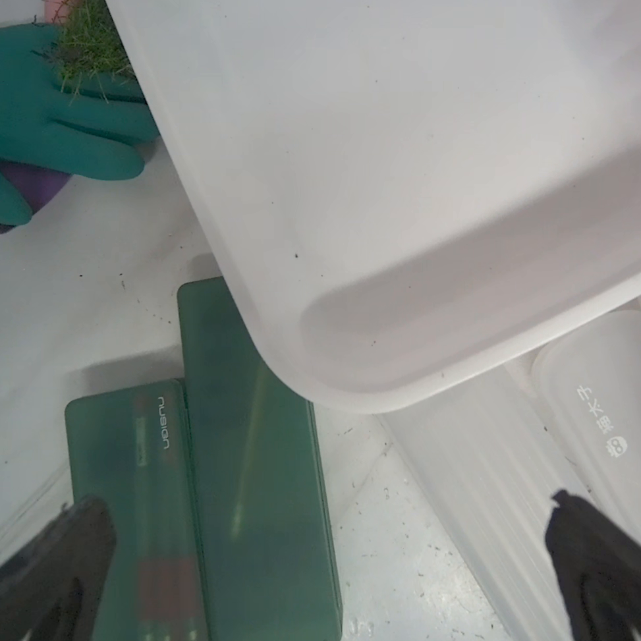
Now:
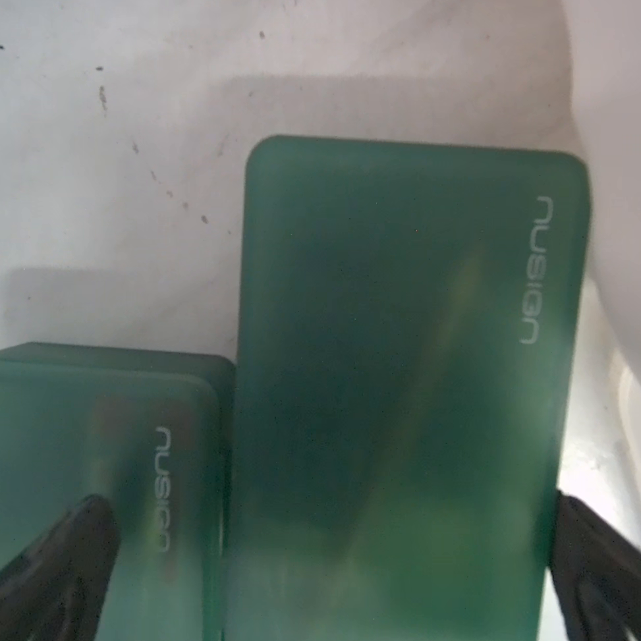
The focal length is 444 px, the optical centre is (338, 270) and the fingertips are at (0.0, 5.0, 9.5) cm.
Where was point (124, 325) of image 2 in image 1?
[141, 375]
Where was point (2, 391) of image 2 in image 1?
[100, 401]
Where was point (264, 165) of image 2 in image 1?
[181, 294]
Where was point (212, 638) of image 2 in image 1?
[192, 488]
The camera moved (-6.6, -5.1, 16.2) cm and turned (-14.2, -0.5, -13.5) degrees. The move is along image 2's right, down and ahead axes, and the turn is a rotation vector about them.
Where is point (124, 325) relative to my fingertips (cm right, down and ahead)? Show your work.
Same point in image 1: (141, 375)
Lens distortion: small, but non-square pixels can throw off triangulation
Depth ≈ 11.9 cm
Right of the camera = (x - centre x) * depth / focal length = (124 - 338) * 11.9 / 444 = -5.7 cm
Down from the camera = (y - centre y) * depth / focal length = (325 - 270) * 11.9 / 444 = 1.5 cm
From the fingertips = (right, down, depth) - fingertips = (-5.7, 1.5, 11.9) - (0.0, 5.0, 9.5) = (-5.7, -3.5, 2.4) cm
Would closing now pinch that exact spot? no
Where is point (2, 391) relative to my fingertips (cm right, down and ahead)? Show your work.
Same point in image 1: (100, 401)
Lens distortion: small
With the camera's turn undone = (100, 401) rotated by (14.2, 0.5, 13.5) degrees = (100, 232)
Disparity in y = 232 - 391 = -159 px
Pixels from centre = 232 - 270 = -38 px
Depth = (focal length * move down - pixels from centre * move ahead) / disparity = (444 * (-5.1) - (-38) * 16.2) / (-159) = (-2264.4 - (-615.6)) / (-159) = -1648.8 / (-159) = 10.4 cm
Right of the camera ≈ -7.9 cm
Down from the camera ≈ 2.6 cm
From the fingertips = (right, down, depth) - fingertips = (-7.9, 2.6, 10.4) - (0.0, 5.0, 9.5) = (-7.9, -2.4, 0.9) cm
Would closing now pinch that exact spot? no
